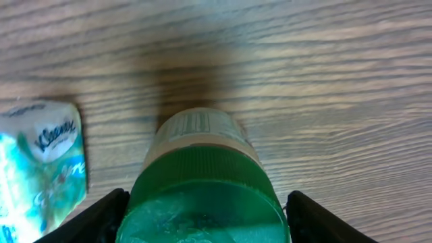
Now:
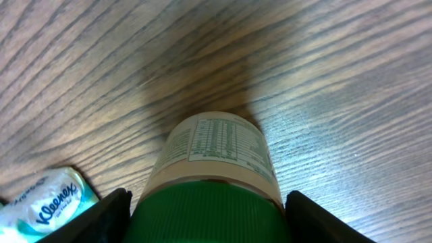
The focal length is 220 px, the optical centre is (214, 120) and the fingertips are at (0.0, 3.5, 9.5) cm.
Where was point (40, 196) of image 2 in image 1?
[43, 119]
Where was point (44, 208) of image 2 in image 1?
[45, 132]
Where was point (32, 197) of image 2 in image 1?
[33, 116]
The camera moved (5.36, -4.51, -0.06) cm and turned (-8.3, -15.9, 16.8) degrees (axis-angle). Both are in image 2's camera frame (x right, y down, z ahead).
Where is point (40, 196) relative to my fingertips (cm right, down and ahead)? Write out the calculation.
Match in image 1: (43, 119)
Lens distortion: small
Without the rotation = (43, 119) rotated by (8.3, 15.9, -16.8) degrees = (126, 124)
Disparity in x = 126 - 40 = 86 px
Pixels from centre = 126 - 214 = -88 px
Depth = (focal length * move right - pixels from centre * move ahead) / disparity = (220 * 5.36 - (-88) * (-0.06)) / 86 = (1179.2 - 5.28) / 86 = 1173.92 / 86 = 13.7 cm
Right of the camera ~ -11.0 cm
Down from the camera ~ 4.8 cm
From the fingertips = (right, down, depth) - fingertips = (-11.0, 4.8, 13.7) - (0.0, 3.5, 9.5) = (-11.0, 1.3, 4.2) cm
Would the fingertips close on that exact spot? no
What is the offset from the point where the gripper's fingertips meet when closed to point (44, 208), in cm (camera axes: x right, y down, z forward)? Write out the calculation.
Match in image 1: (45, 132)
Lens distortion: small
Without the rotation = (45, 132) rotated by (8.3, 15.9, -16.8) degrees = (132, 134)
Disparity in x = 132 - 44 = 88 px
Pixels from centre = 132 - 214 = -82 px
Depth = (focal length * move right - pixels from centre * move ahead) / disparity = (220 * 5.36 - (-82) * (-0.06)) / 88 = (1179.2 - 4.92) / 88 = 1174.28 / 88 = 13.3 cm
Right of the camera = (x - centre x) * depth / focal length = (44 - 214) * 13.3 / 220 = -10.3 cm
Down from the camera = (y - centre y) * depth / focal length = (208 - 120) * 13.3 / 220 = 5.3 cm
From the fingertips = (right, down, depth) - fingertips = (-10.3, 5.3, 13.3) - (0.0, 3.5, 9.5) = (-10.3, 1.8, 3.8) cm
Would the fingertips close on that exact spot? no
